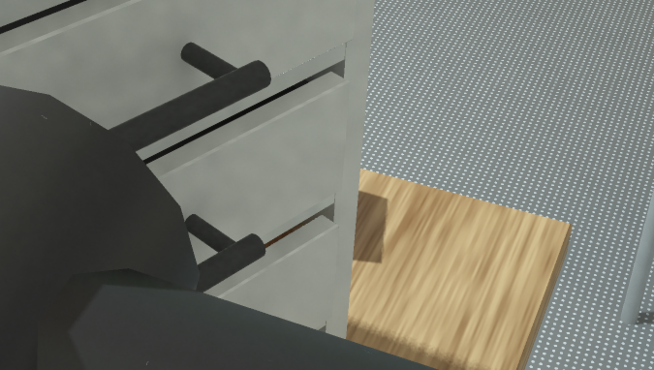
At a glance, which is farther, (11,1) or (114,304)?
(11,1)

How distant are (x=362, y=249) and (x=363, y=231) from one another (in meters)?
0.02

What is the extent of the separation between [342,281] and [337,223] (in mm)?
44

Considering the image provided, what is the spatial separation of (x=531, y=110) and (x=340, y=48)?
2.14m

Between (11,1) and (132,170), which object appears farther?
(11,1)

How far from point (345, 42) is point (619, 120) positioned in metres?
2.19

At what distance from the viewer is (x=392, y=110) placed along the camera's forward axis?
2.66 meters

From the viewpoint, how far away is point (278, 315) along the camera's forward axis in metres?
0.63

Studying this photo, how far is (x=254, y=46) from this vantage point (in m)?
0.52

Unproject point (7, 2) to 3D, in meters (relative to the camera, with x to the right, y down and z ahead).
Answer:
(-0.108, -0.062, 0.432)

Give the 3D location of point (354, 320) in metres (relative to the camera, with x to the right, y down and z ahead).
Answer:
(0.017, 0.087, 0.819)

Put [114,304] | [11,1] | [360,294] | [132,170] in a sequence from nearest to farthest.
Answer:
[114,304]
[132,170]
[11,1]
[360,294]

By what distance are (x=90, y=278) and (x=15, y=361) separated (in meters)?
0.03

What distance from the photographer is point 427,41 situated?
2.90 metres

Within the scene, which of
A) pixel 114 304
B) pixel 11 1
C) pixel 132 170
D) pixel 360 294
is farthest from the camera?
pixel 360 294

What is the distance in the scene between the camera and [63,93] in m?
0.45

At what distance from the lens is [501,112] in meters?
2.67

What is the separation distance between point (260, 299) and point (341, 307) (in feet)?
0.31

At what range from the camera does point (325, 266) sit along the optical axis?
0.64m

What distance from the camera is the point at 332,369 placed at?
0.25 metres

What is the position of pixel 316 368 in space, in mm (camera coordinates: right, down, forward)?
(-2, 36, 250)

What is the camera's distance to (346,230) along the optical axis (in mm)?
661
